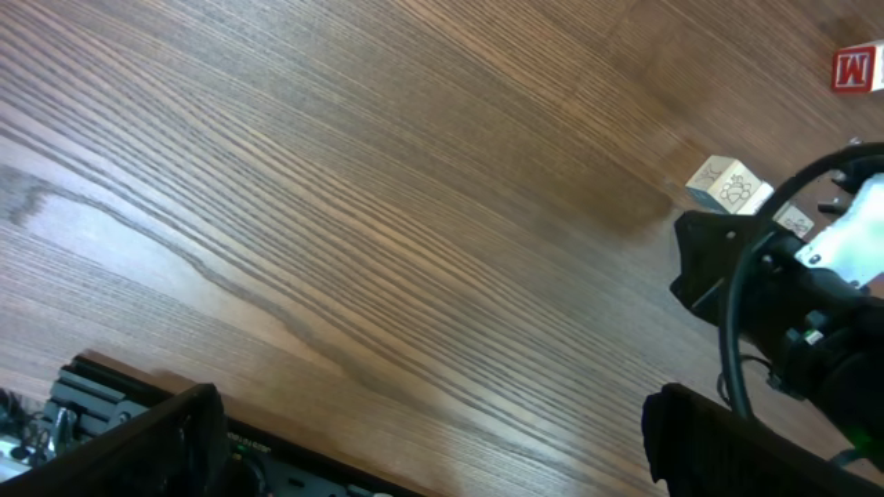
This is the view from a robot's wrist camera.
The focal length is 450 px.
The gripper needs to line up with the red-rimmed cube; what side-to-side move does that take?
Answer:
right 12 inches
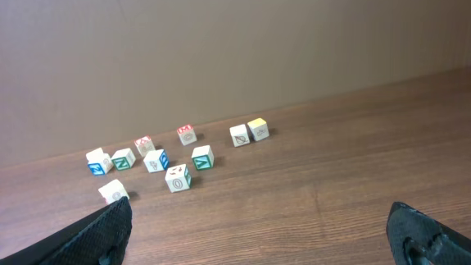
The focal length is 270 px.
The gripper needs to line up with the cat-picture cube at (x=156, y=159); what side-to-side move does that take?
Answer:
left 8 inches
